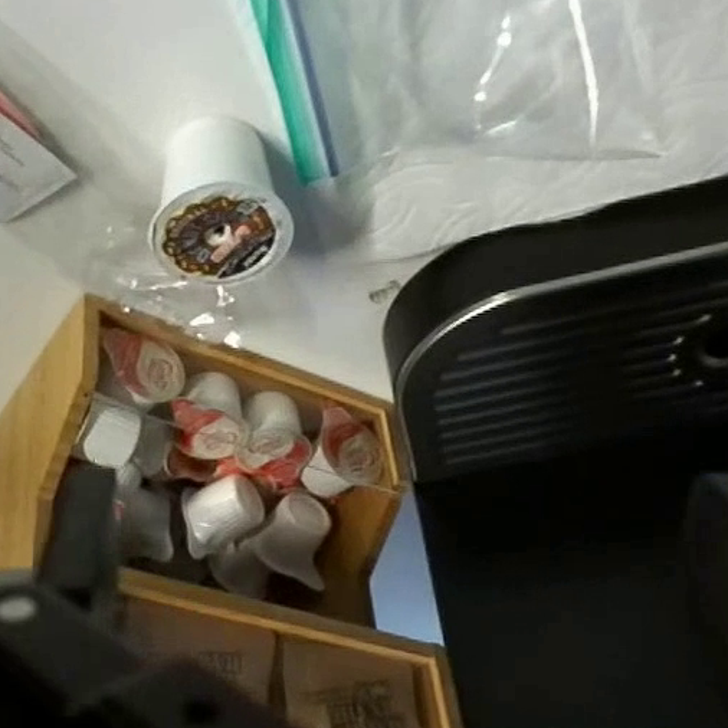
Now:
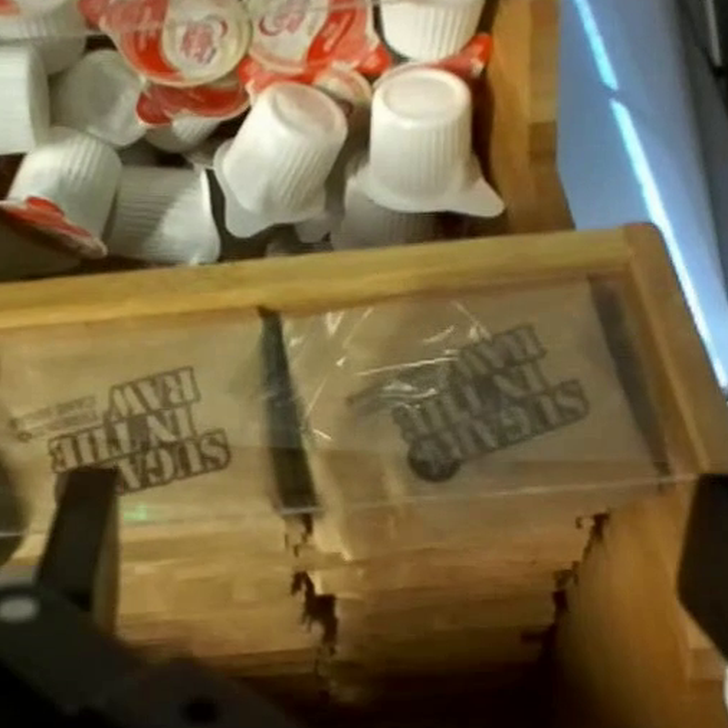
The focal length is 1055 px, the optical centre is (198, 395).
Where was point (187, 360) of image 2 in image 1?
hidden
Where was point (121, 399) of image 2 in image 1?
hidden
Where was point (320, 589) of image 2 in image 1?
out of view
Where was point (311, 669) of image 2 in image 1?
out of view
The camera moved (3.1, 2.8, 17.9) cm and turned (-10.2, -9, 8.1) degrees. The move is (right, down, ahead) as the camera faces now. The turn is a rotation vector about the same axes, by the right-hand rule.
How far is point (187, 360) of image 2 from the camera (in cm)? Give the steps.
In image 1: hidden, so can't triangulate
Estimated depth ≈ 21.3 cm
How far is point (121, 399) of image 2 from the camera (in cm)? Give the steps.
In image 1: hidden, so can't triangulate
Estimated depth ≈ 21.2 cm
